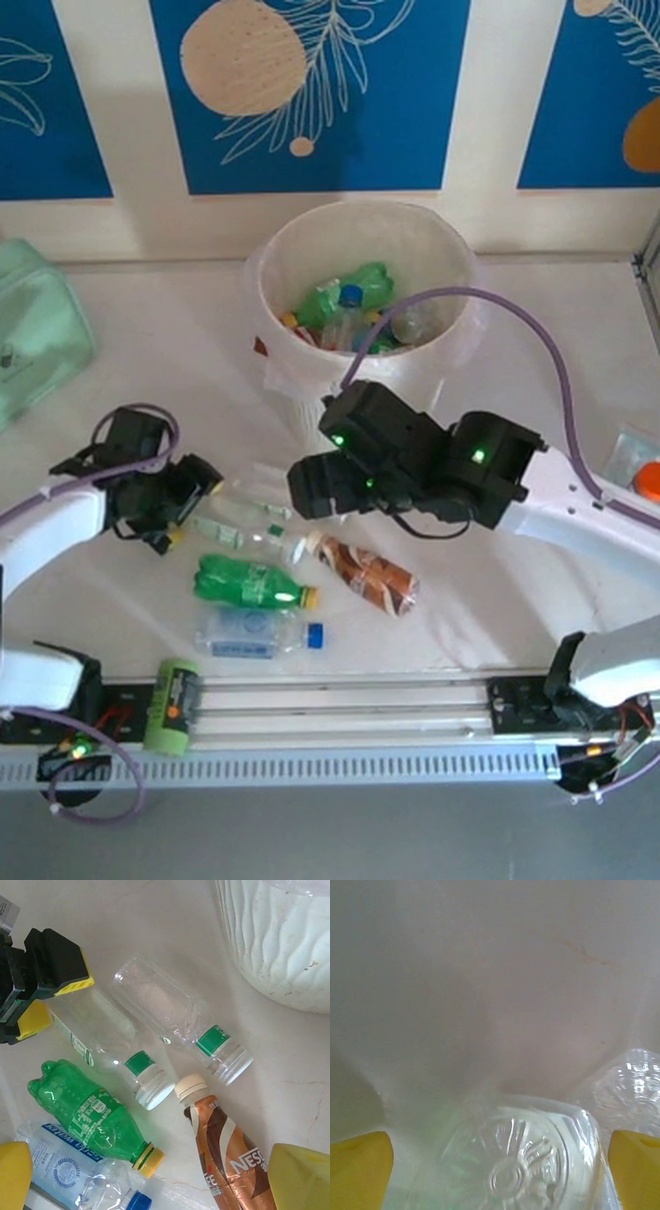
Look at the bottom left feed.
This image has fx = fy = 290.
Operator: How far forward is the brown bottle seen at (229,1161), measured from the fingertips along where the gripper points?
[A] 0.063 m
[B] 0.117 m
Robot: [B]
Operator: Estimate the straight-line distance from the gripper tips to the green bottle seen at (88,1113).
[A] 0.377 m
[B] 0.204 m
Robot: [B]
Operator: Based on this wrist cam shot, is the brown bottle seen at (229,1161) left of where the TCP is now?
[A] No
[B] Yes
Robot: [A]
